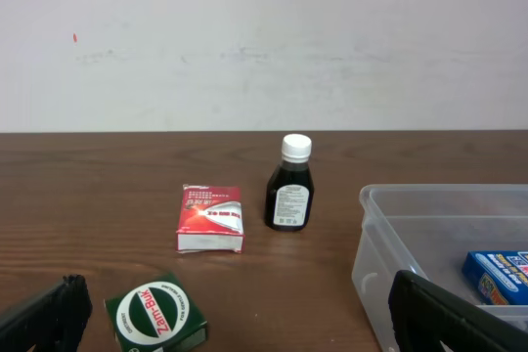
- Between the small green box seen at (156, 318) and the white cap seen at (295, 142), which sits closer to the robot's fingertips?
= small green box
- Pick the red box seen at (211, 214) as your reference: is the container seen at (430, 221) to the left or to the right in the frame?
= right
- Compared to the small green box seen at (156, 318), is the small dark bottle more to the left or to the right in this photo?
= right
